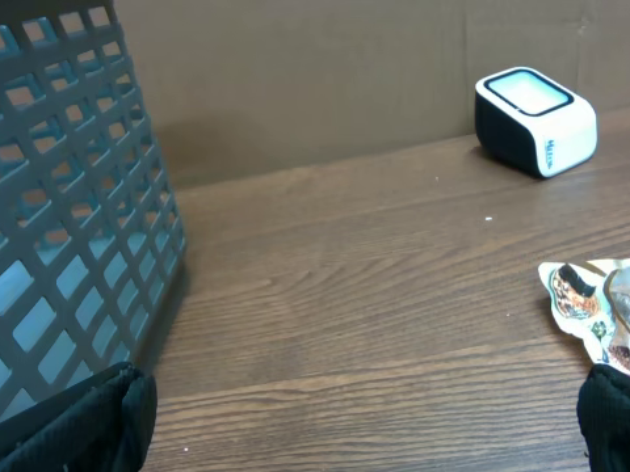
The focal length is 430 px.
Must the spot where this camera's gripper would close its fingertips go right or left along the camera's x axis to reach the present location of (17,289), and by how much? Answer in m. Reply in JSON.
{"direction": "left", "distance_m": 0.142}

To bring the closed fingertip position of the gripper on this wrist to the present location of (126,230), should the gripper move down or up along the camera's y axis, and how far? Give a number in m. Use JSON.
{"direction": "up", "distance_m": 0.038}

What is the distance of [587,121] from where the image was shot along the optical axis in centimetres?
42.6

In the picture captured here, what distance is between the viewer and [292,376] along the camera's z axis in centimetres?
30.1

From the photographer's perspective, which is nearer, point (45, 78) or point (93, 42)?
point (45, 78)

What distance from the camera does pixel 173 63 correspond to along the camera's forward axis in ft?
1.836

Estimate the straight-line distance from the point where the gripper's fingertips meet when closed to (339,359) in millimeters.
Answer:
216

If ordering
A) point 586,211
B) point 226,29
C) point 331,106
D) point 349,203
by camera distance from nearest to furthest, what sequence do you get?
point 586,211, point 349,203, point 226,29, point 331,106

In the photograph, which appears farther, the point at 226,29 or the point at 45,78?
the point at 226,29

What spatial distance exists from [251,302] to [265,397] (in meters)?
0.107

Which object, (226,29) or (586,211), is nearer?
(586,211)

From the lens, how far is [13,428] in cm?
6.9

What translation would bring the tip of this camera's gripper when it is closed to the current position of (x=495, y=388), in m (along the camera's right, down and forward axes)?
(0.104, 0.061, 0.159)

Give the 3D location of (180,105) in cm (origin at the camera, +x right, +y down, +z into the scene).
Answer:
(-17.9, -17.5, 58.8)

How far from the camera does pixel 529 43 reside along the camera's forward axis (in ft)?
1.690

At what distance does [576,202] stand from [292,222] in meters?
0.295

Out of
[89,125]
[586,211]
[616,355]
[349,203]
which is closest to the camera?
[616,355]

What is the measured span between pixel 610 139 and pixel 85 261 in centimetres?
55.1

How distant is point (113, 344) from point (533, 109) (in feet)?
1.432

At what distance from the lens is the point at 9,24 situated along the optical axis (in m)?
0.224

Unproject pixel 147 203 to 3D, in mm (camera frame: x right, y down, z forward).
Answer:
(-127, -25, 337)

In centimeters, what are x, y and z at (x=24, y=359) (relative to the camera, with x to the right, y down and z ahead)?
(-13.0, 5.6, 20.2)

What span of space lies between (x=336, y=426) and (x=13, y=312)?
0.587 feet

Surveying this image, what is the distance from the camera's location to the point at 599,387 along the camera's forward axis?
0.080 meters

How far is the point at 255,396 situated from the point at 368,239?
0.191m

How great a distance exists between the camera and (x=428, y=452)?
0.763 ft

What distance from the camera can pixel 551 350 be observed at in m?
0.265
